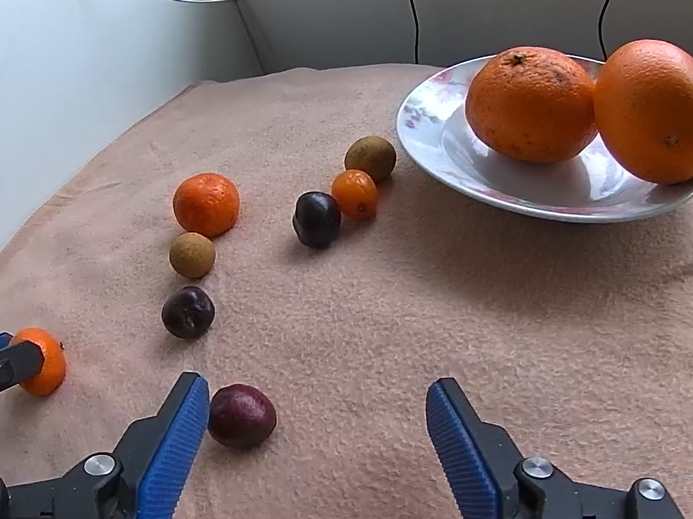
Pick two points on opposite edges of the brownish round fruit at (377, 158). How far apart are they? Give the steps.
Real size ≈ 2.7 cm
Opposite edges: (350, 146), (394, 167)
Size in the image = √((394 − 350)² + (167 − 146)²) = 49 px
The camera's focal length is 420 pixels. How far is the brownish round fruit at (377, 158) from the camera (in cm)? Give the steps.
Depth = focal length × real size ÷ size in the image = 420 × 2.7 ÷ 49 = 23.1 cm
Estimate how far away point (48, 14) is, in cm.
31.6
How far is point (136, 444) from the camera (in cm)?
8.1
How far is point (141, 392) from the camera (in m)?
0.18
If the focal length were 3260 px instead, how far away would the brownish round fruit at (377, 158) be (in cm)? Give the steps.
Depth = focal length × real size ÷ size in the image = 3260 × 2.7 ÷ 49 = 179.6 cm
